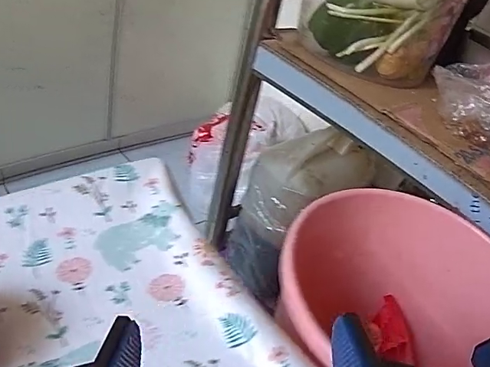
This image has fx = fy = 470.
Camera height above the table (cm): 23.0
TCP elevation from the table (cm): 12.2
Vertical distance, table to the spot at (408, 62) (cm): 7.1
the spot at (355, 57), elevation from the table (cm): 5.8
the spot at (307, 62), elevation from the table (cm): 3.3
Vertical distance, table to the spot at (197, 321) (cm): 0.0
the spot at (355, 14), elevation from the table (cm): 10.8
